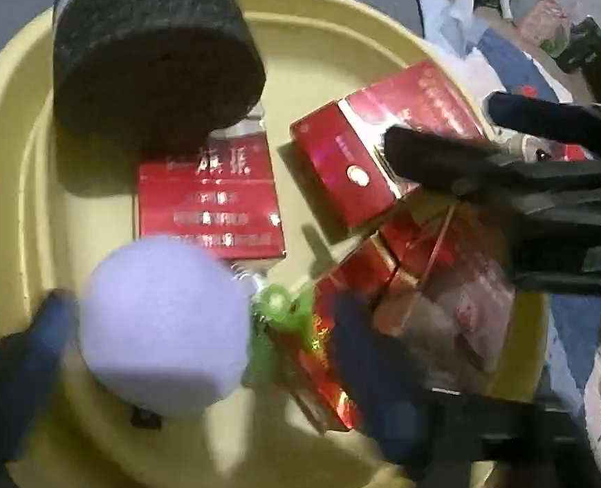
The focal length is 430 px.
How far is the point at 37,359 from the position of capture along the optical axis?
8.0 cm

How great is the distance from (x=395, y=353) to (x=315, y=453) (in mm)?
79

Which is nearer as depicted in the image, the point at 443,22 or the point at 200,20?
the point at 200,20

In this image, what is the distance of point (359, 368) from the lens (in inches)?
3.84

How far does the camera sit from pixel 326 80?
0.742ft

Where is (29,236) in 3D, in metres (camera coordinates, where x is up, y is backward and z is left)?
(0.001, -0.122, 0.088)

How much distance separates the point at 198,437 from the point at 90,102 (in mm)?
116

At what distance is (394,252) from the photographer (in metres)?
0.170

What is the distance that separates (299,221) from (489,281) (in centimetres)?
8.7

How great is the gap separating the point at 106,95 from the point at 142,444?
4.40 inches

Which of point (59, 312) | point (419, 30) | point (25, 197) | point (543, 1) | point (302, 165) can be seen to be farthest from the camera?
point (543, 1)

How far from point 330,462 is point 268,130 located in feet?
0.492

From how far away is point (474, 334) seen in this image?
159mm

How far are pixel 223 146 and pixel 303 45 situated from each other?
0.092 metres

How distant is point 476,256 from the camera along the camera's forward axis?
165mm

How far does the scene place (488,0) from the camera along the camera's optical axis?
5.165 ft

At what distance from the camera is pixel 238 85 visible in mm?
130

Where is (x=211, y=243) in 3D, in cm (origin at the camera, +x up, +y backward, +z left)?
(0.0, -14.8, 3.1)

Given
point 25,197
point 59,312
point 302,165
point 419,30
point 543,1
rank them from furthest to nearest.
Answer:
point 543,1 → point 419,30 → point 302,165 → point 25,197 → point 59,312

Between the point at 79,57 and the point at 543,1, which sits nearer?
the point at 79,57

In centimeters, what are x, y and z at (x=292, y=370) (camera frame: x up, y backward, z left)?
(-4.6, -15.5, 0.2)

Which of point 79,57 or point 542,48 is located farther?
point 542,48

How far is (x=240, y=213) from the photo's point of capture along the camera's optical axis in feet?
0.512
